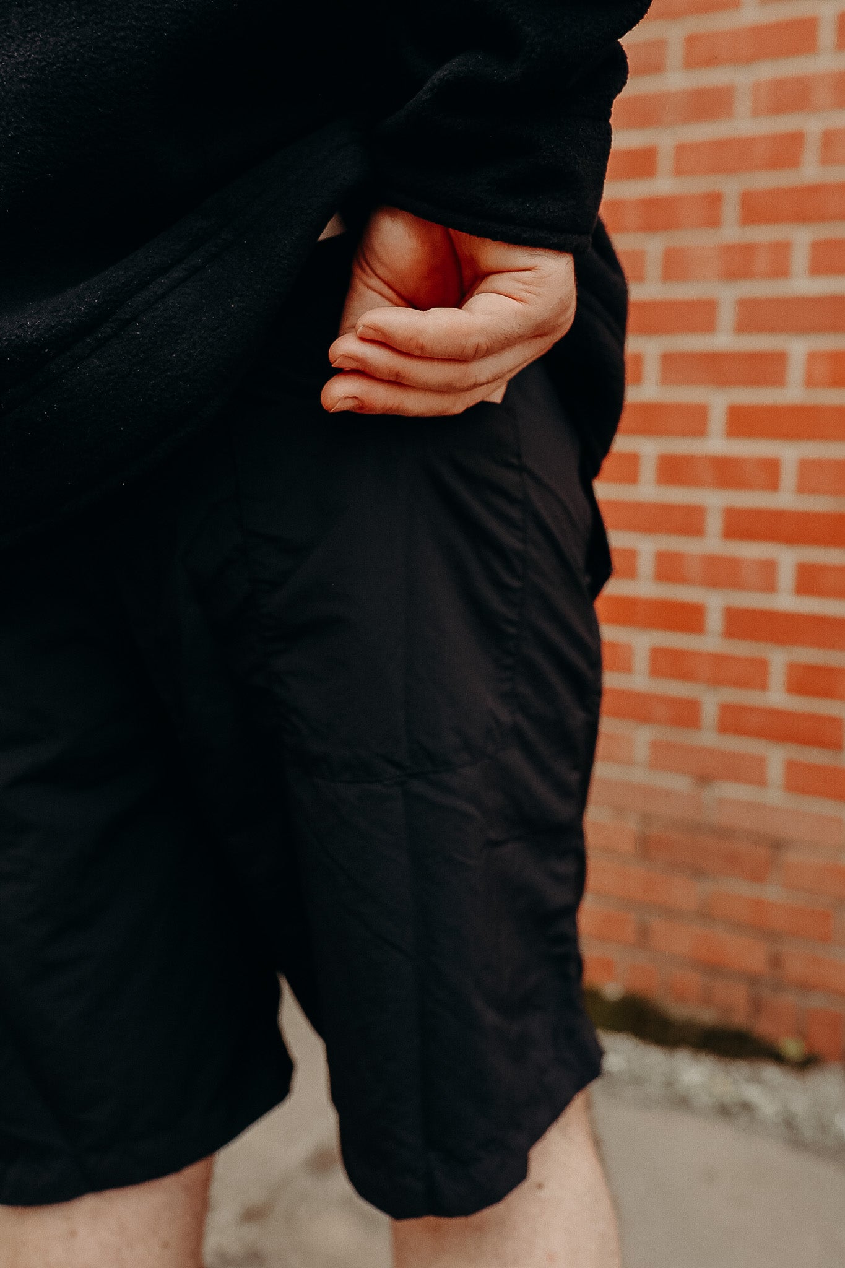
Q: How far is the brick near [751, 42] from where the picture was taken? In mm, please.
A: About 2540 mm
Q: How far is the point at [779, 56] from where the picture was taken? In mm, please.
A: About 2523 mm
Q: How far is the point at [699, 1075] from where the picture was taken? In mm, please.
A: About 2924 mm
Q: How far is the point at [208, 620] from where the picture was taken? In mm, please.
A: About 1613 mm
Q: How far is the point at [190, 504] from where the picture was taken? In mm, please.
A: About 1600 mm
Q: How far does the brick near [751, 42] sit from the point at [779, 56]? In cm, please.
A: About 4.8 cm
